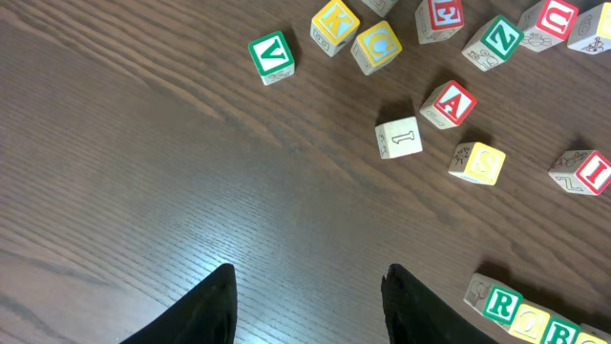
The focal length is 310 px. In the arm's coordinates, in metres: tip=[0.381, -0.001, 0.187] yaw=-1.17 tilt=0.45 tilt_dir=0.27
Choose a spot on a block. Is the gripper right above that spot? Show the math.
Block: pixel (493, 44)
Spot straight below the gripper: (292, 207)
Offset right in the picture ~ 0.167 m
Offset up in the picture ~ 0.144 m
Picture right, in the arm's axes = (cos(yaw), sin(yaw)) = (cos(-1.17), sin(-1.17)) = (0.390, -0.921)
Picture up, in the arm's axes = (-sin(yaw), cos(yaw)) = (0.921, 0.390)
Move = offset right * picture right + offset up * picture up = 0.167 * (0.390, -0.921) + 0.144 * (0.921, 0.390) = (0.198, -0.098) m
New position = tip + move = (0.381, -0.001) + (0.198, -0.098) = (0.579, -0.099) m
Length of the move = sqrt(0.198**2 + (-0.098)**2) = 0.221 m
Lined up (within 0.02 m)? 0.221 >= 0.02, so no
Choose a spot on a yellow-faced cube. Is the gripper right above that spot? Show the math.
Yellow-faced cube: pixel (475, 165)
Spot straight below the gripper: (292, 207)
Offset right in the picture ~ 0.156 m
Offset up in the picture ~ 0.040 m
Picture right, in the arm's axes = (cos(yaw), sin(yaw)) = (cos(-1.17), sin(-1.17)) = (0.390, -0.921)
Picture up, in the arm's axes = (-sin(yaw), cos(yaw)) = (0.921, 0.390)
Move = offset right * picture right + offset up * picture up = 0.156 * (0.390, -0.921) + 0.040 * (0.921, 0.390) = (0.098, -0.128) m
New position = tip + move = (0.381, -0.001) + (0.098, -0.128) = (0.479, -0.129) m
Length of the move = sqrt(0.098**2 + (-0.128)**2) = 0.161 m
Lined up (within 0.02 m)? 0.161 >= 0.02, so no
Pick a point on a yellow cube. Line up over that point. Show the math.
Yellow cube: pixel (529, 325)
Spot straight below the gripper: (292, 207)
Offset right in the picture ~ 0.209 m
Offset up in the picture ~ -0.099 m
Picture right, in the arm's axes = (cos(yaw), sin(yaw)) = (cos(-1.17), sin(-1.17)) = (0.390, -0.921)
Picture up, in the arm's axes = (-sin(yaw), cos(yaw)) = (0.921, 0.390)
Move = offset right * picture right + offset up * picture up = 0.209 * (0.390, -0.921) + (-0.099) * (0.921, 0.390) = (-0.010, -0.231) m
New position = tip + move = (0.381, -0.001) + (-0.010, -0.231) = (0.371, -0.232) m
Length of the move = sqrt((-0.010)**2 + (-0.231)**2) = 0.231 m
Already lined up (within 0.02 m)? 0.231 >= 0.02, so no
